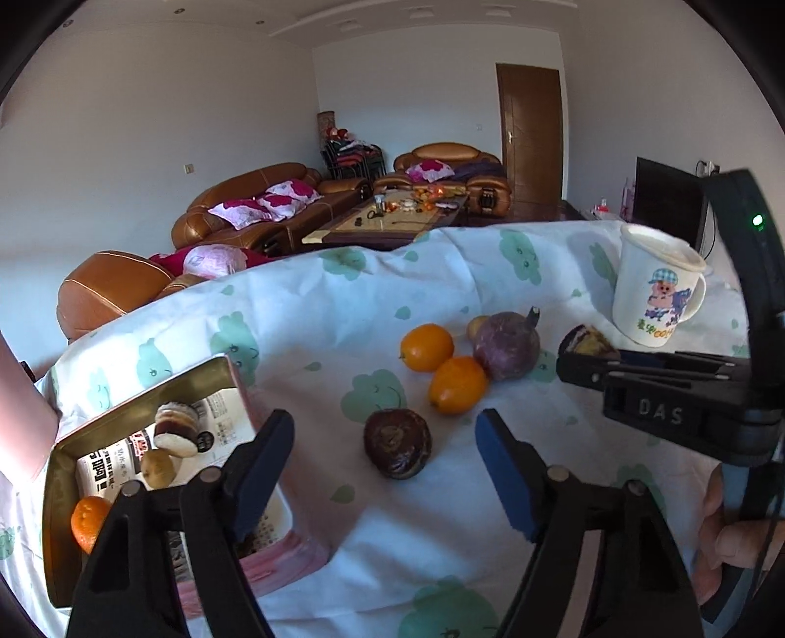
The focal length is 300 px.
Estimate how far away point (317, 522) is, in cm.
13.7
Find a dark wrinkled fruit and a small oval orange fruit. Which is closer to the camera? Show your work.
Dark wrinkled fruit: at (396, 437), depth ≈ 15.6 cm
Small oval orange fruit: at (426, 346), depth ≈ 21.1 cm
Compare the depths: 15.6 < 21.1
Closer to the camera: dark wrinkled fruit
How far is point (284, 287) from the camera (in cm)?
24.8
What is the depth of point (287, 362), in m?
0.24
